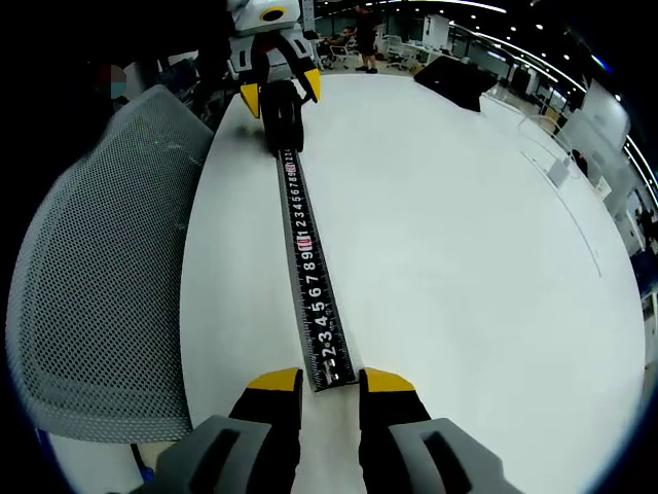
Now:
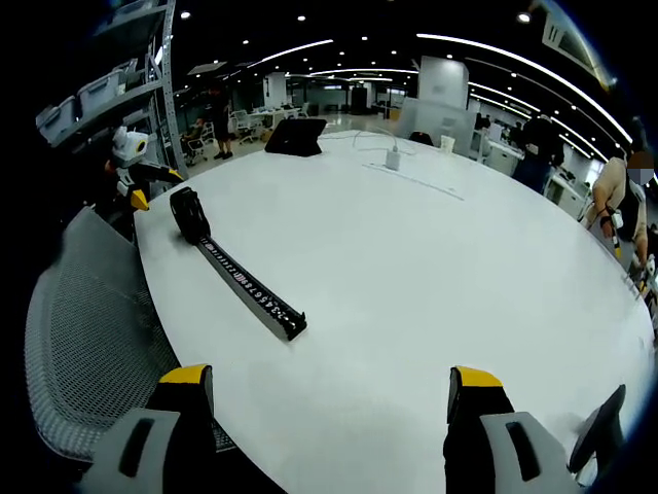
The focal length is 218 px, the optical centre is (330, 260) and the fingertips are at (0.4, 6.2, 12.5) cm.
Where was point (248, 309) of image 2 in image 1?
[289, 284]
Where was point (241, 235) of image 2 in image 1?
[334, 165]
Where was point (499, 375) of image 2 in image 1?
out of view
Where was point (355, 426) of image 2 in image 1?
out of view
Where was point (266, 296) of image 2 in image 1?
[321, 290]
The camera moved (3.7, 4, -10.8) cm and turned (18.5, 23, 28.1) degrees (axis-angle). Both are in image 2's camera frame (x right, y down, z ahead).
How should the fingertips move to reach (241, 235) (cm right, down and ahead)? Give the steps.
In image 1: (334, 165)
Lens distortion: small
Without the rotation = (334, 165) rotated by (-18.5, -23, -28.1) degrees = (217, 264)
Shift in y = 264 - 235 = 29 px
Pixels from centre = 264 - 260 = 4 px
Depth = (focal length × move down - pixels from centre × move ahead) / shift = (218 × 4 - 4 × (-10.8)) / 29 = (872 - (-43.2)) / 29 = 915.2 / 29 = 31.6 cm
Right of the camera ≈ -13.9 cm
Down from the camera ≈ -4.0 cm
Offset = (right, down, depth) - fingertips = (-13.9, -4.0, 31.6) - (0.4, 6.2, 12.5) = (-14.3, -10.2, 19.1) cm
If I closed now, would that point be between the fingertips? no
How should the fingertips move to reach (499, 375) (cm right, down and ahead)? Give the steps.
In image 1: out of view, so can't triangulate
Depth by eye ≈ 15.5 cm
Right of the camera ≈ 17.8 cm
Down from the camera ≈ 12.1 cm
Offset = (right, down, depth) - fingertips = (17.8, 12.1, 15.5) - (0.4, 6.2, 12.5) = (17.4, 5.9, 3.0) cm
If I closed now, would that point be between the fingertips? no
